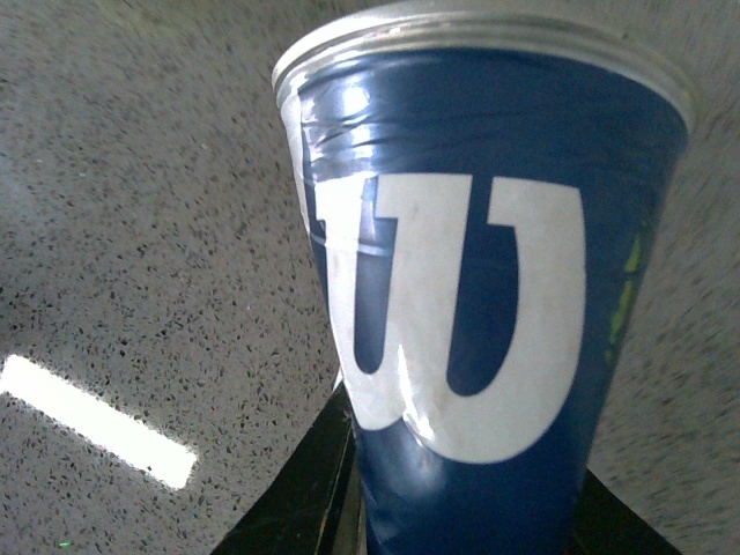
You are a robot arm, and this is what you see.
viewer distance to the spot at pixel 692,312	0.165m
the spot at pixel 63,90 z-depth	0.218m
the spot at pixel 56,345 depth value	0.203m
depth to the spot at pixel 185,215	0.194m
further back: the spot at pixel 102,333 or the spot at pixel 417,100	the spot at pixel 102,333
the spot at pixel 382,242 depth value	0.065m
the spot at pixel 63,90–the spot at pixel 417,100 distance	0.229m
